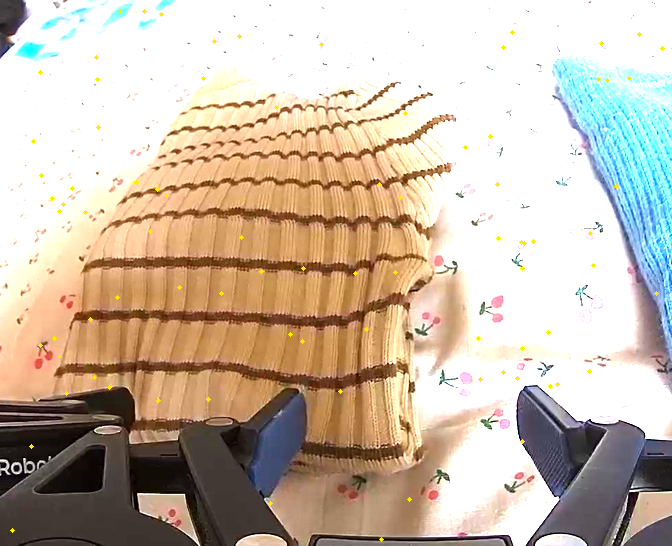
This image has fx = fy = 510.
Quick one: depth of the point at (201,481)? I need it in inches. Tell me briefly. About 2.8 inches.
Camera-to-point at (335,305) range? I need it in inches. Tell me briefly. Around 8.1 inches.
